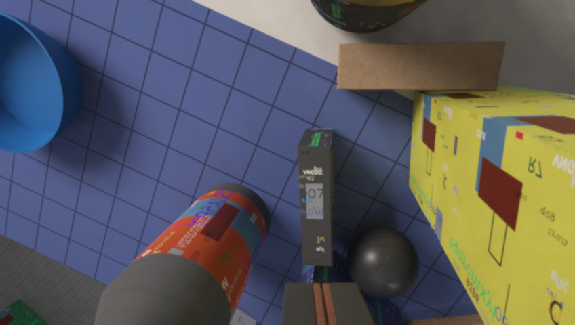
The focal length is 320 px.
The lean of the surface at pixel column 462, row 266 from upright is 0°.
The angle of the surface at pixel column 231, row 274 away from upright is 0°.
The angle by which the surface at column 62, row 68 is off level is 77°.
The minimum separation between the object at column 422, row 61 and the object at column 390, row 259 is 92 millimetres.
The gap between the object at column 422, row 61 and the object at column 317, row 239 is 29 millimetres.
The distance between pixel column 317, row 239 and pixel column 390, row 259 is 48 millimetres.
